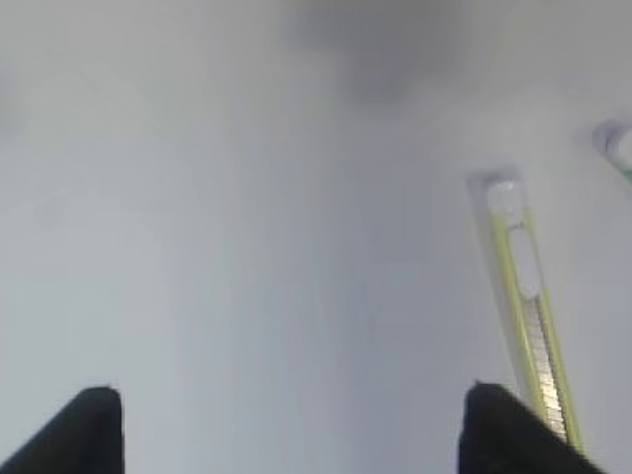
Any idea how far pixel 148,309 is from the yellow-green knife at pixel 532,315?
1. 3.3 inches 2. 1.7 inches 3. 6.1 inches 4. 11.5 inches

3. 6.1 inches

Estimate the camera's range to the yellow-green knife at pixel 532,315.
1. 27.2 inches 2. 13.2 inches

2. 13.2 inches

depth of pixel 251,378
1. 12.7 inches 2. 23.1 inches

1. 12.7 inches

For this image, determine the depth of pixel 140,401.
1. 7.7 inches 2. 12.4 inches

2. 12.4 inches

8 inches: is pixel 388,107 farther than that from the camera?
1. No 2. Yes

2. Yes

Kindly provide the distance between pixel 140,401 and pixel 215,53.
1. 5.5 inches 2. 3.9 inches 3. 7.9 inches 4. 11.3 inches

1. 5.5 inches

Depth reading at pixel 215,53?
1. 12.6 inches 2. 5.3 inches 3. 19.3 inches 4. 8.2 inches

1. 12.6 inches

